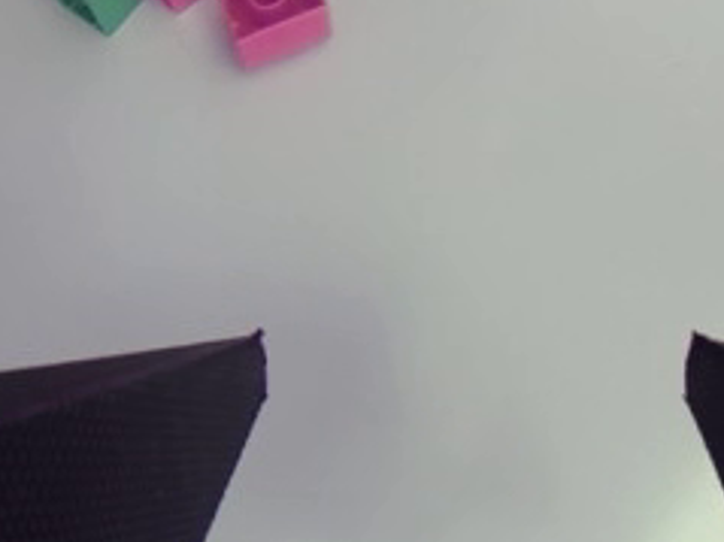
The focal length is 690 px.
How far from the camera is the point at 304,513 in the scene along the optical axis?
19.6 centimetres

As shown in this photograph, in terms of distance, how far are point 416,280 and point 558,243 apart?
46 mm

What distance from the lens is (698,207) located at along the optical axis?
210 millimetres

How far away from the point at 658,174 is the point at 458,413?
0.10m

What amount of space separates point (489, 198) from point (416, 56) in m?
0.06

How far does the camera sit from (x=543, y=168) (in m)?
0.21

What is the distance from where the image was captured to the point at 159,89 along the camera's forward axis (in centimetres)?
22.7

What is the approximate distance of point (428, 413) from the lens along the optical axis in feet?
0.66

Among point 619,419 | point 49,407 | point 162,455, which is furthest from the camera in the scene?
point 619,419

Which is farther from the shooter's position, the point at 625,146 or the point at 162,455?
the point at 625,146

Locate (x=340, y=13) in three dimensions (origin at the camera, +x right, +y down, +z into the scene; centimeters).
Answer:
(-0.9, -9.0, 23.1)

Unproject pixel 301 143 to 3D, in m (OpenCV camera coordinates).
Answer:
(-0.020, -0.041, 0.220)

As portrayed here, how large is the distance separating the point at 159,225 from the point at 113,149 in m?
0.03

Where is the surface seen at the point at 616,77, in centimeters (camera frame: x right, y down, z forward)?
(8.8, -6.7, 22.1)

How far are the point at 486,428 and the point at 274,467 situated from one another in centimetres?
6.4

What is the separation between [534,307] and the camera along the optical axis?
0.675 feet

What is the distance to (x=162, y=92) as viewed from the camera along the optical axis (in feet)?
0.74

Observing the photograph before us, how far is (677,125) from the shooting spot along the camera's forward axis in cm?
21.7

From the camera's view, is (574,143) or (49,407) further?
(574,143)

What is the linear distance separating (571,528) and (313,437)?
0.08m

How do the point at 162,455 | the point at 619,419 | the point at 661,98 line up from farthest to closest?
1. the point at 661,98
2. the point at 619,419
3. the point at 162,455

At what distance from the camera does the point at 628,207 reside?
21.1 centimetres
